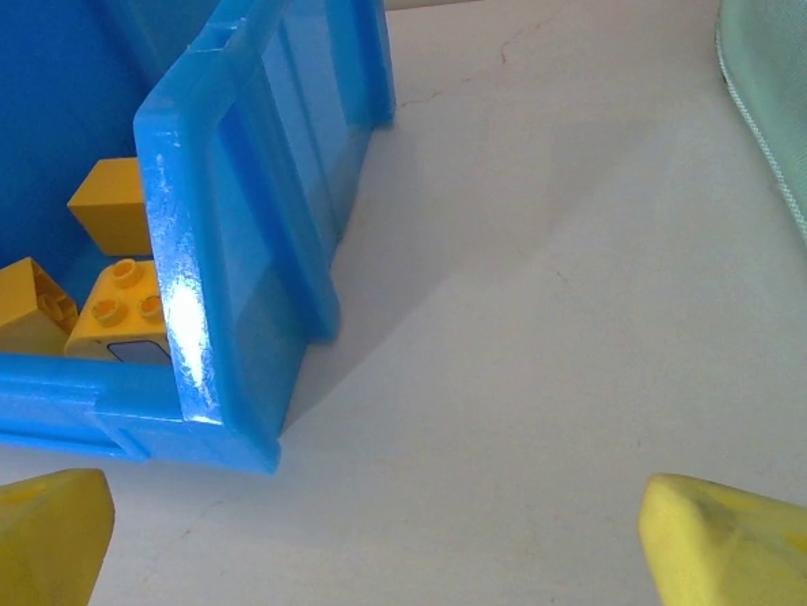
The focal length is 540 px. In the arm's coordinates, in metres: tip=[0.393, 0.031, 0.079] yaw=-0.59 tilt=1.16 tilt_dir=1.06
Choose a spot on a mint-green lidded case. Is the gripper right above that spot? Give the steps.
Mint-green lidded case: at (769, 102)
Where the gripper would land: (415, 584)
Offset right in the image: about 0.146 m
Offset up in the image: about 0.158 m
Image right, in the arm's axes = (cos(yaw), sin(yaw)) = (cos(-0.59), sin(-0.59)) = (0.831, -0.556)
Image up, in the arm's axes = (-sin(yaw), cos(yaw)) = (0.556, 0.831)
Move = offset right * image right + offset up * image up = 0.146 * (0.831, -0.556) + 0.158 * (0.556, 0.831) = (0.209, 0.050) m
Goal = tip + move = (0.393, 0.031) + (0.209, 0.050) = (0.602, 0.081) m
Distance to move = sqrt(0.209^2 + 0.050^2) = 0.215 m
Lined up (within 0.02 m)? 0.215 >= 0.02, so no
